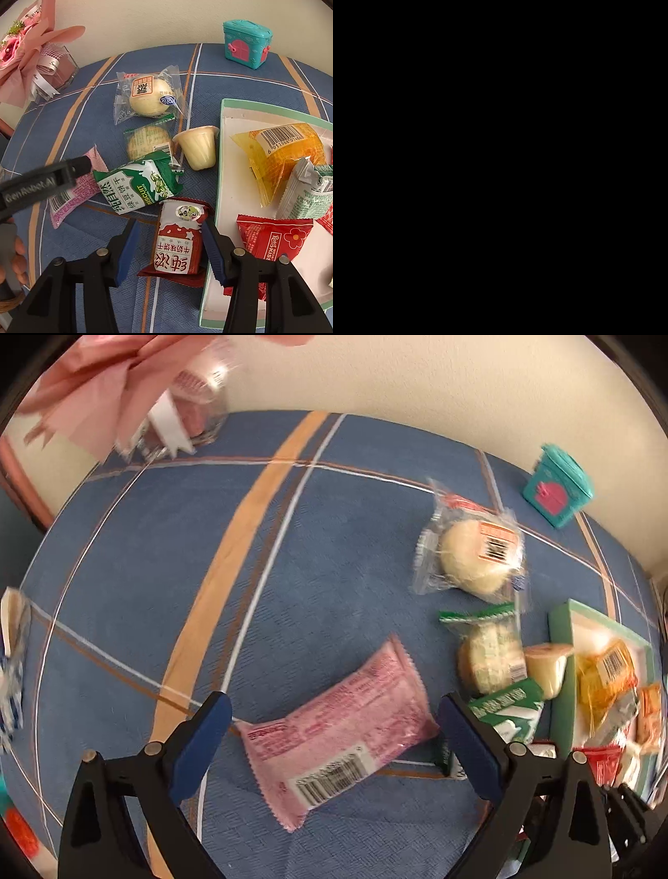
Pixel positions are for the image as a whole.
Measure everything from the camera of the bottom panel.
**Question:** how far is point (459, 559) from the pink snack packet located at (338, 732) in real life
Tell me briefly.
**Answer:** Straight-line distance, the pink snack packet located at (338, 732) to point (459, 559): 12.7 centimeters.

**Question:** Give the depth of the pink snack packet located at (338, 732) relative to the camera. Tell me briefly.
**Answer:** The depth of the pink snack packet located at (338, 732) is 10.7 centimeters.

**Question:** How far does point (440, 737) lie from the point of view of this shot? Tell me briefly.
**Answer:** The distance from the camera to point (440, 737) is 13.6 centimeters.

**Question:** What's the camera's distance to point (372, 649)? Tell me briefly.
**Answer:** Measured from the camera, point (372, 649) is 15.6 centimeters away.

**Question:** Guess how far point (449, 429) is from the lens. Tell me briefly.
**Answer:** The camera is separated from point (449, 429) by 27.7 centimeters.

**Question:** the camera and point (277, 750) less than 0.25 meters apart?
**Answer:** yes

